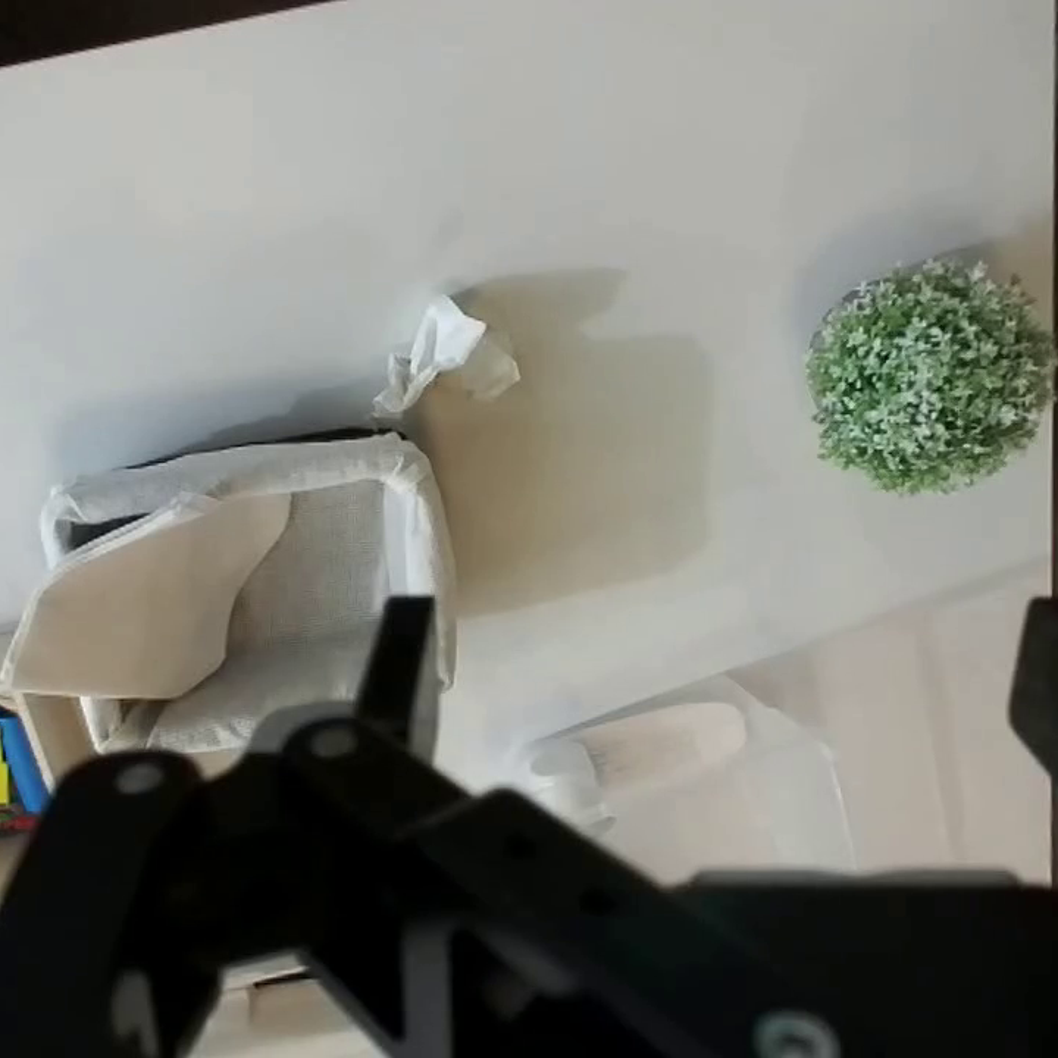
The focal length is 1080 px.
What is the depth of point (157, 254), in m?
0.538
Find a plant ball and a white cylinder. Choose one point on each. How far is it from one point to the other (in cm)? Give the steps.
Plant ball: at (930, 381), depth ~ 52.2 cm
White cylinder: at (569, 781), depth ~ 65.7 cm
Gap in the image plane ~ 28.1 cm
Depth gap = 65.7 - 52.2 = 13.5 cm
Total distance = sqrt(gap in the image plane**2 + depth gap**2) = sqrt(28.1**2 + 13.5**2) = 31.2 cm
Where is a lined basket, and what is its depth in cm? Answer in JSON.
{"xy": [328, 550], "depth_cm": 59.8}
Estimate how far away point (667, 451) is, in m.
0.629
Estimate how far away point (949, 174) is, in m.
0.603
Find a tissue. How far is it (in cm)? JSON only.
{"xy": [453, 346], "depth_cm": 54.2}
